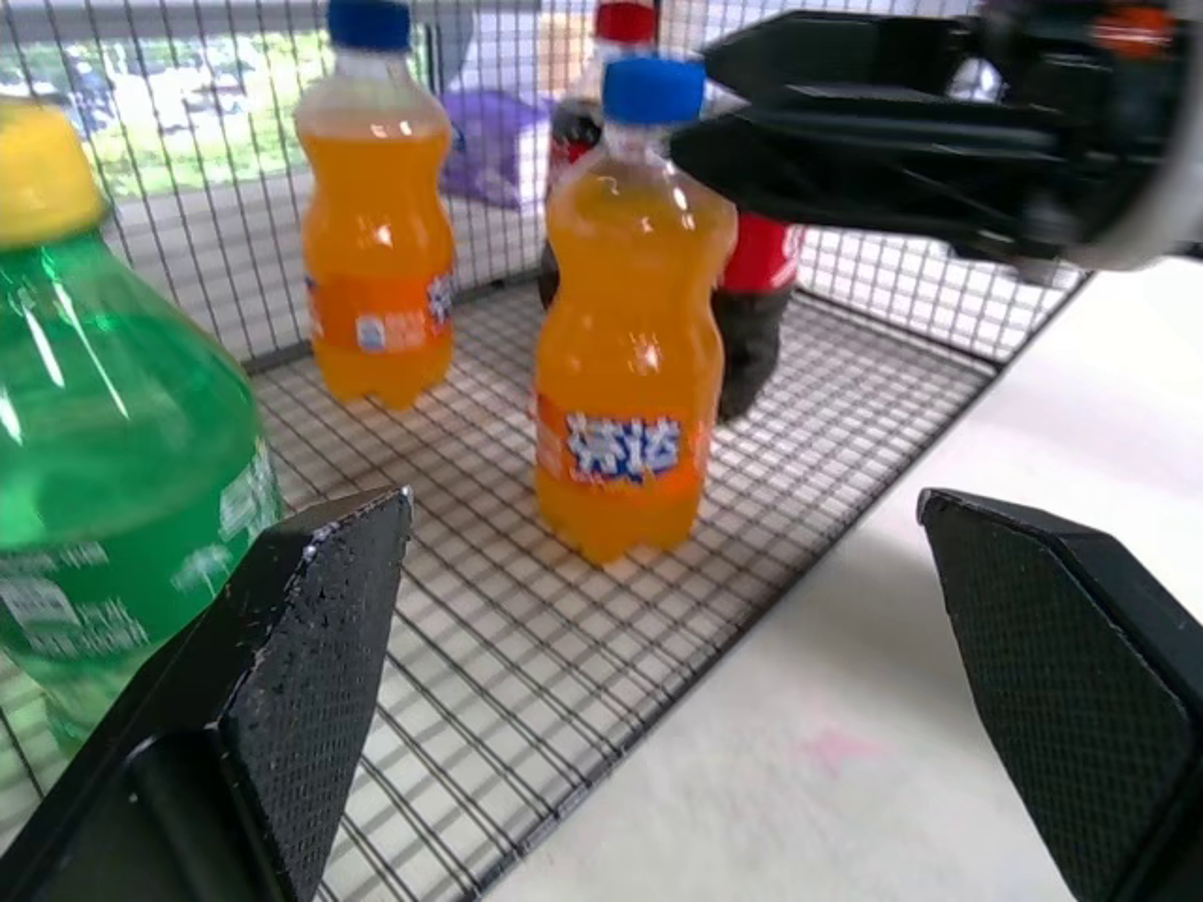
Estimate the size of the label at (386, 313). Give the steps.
Real span ≈ 5.9 cm
Endpoints: (313, 315), (450, 313)
Span in the image = √((450 - 313)² + (315 - 313)²) = 137 px
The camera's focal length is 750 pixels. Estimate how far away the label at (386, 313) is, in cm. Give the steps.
Distance = focal length · real span / span in the image = 750 · 5.9 / 137 = 32.3 cm
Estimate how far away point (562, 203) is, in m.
0.223
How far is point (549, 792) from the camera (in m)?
0.200
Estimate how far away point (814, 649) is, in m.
0.245
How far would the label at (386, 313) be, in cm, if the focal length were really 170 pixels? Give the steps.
Distance = focal length · real span / span in the image = 170 · 5.9 / 137 = 7.3 cm
